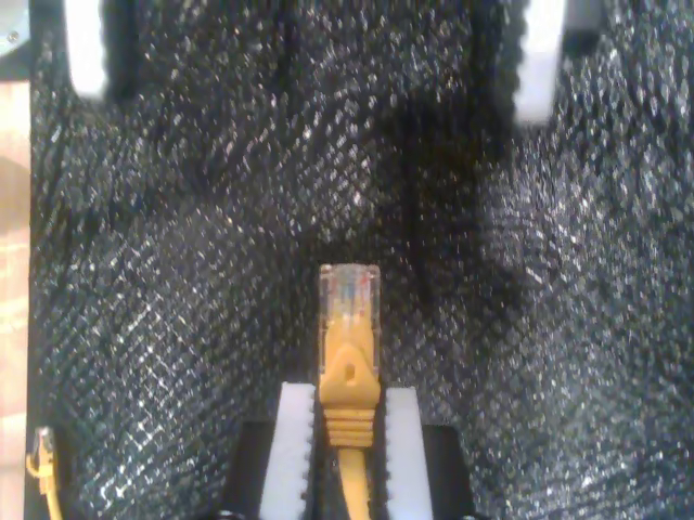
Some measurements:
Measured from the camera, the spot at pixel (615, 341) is 34 cm away.
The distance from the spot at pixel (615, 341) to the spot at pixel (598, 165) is 9 cm.
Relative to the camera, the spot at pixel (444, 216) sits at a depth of 36 cm.
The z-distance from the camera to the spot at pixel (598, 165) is 35 cm.
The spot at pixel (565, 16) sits 35 cm from the camera.
